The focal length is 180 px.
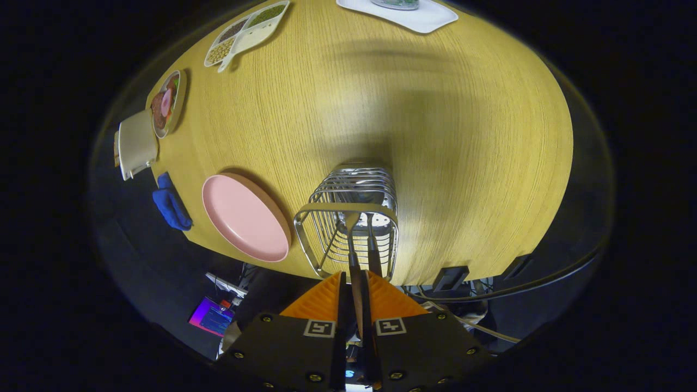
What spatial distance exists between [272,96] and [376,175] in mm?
175

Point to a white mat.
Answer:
(419,16)

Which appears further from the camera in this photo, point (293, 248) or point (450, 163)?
point (293, 248)

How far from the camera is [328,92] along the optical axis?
0.160 m

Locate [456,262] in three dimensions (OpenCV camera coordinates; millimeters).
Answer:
(178, 115, 250)

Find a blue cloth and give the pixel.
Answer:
[171, 206]

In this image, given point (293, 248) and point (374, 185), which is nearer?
point (374, 185)

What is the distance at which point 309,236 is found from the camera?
11.55 inches

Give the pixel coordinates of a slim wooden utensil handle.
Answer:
(358, 305)

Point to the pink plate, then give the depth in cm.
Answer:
(245, 218), 29.3 cm

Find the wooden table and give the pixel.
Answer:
(463,136)

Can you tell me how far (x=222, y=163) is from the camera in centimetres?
24.1

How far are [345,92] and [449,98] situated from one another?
11.3cm

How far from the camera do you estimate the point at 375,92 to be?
15.2 cm

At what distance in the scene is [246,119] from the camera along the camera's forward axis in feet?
0.630

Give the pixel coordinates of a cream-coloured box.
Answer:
(136, 144)

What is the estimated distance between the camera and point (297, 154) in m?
0.212

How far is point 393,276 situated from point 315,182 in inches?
9.06

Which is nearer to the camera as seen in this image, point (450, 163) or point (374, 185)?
point (374, 185)

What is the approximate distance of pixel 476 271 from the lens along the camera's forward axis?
25.2cm

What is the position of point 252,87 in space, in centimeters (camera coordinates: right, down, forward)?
(-13.4, -18.0, 16.2)

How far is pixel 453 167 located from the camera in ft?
0.584

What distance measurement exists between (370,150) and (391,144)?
0.080ft
